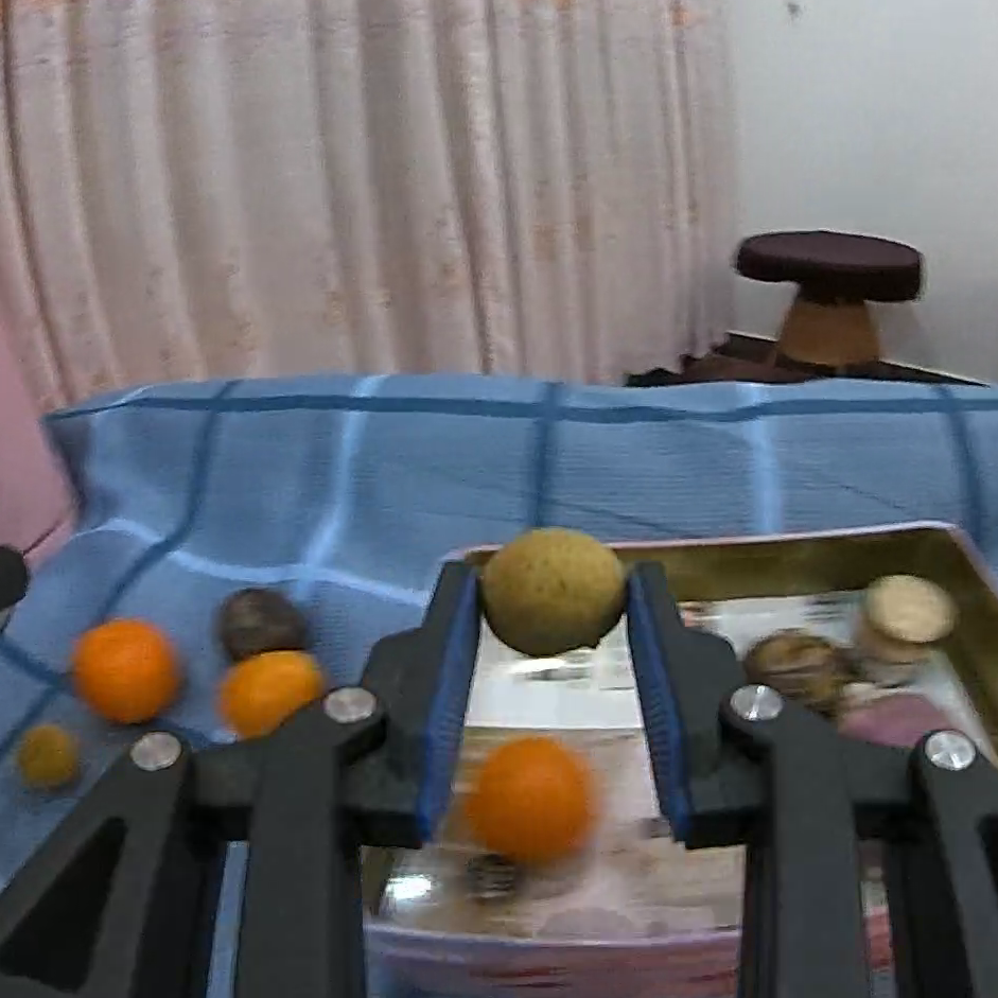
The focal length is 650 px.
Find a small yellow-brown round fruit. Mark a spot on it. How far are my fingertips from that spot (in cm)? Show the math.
Where the fingertips would meet: at (551, 599), depth ≈ 12.9 cm
Small yellow-brown round fruit: at (552, 585), depth ≈ 11.1 cm
Ahead = object depth - fingertip depth = 11.1 - 12.9 = -1.8 cm
Right of the fingertips ≈ 0.0 cm
Down from the fingertips ≈ -0.8 cm
Straight-line distance = √(ahead² + right² + down²) = √((-1.8)² + 0.0² + (-0.8)²) = 2.0 cm
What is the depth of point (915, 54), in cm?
175.5
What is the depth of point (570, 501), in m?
0.304
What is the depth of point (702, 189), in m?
2.235
